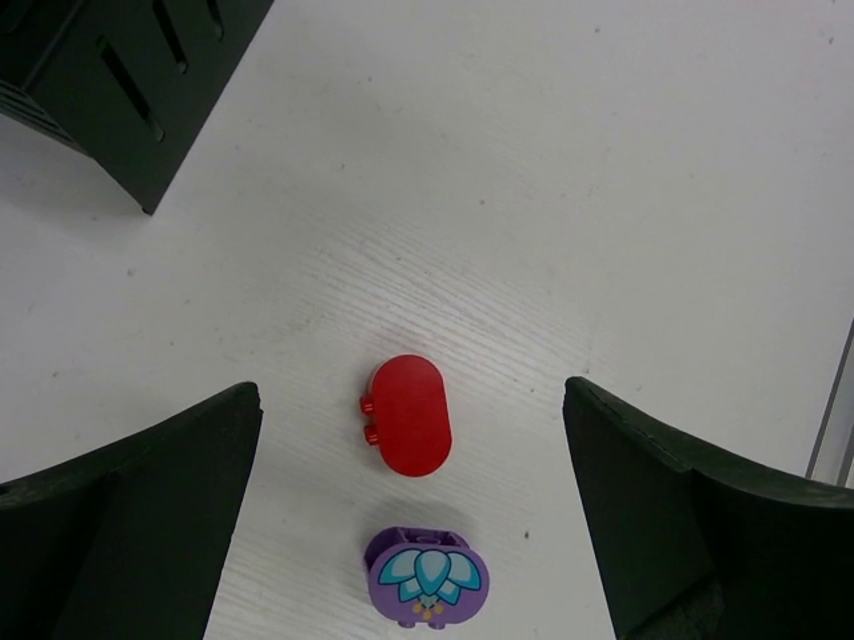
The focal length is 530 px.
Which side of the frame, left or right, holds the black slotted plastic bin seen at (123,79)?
left

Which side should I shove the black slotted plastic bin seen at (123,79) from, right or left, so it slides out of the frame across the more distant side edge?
left

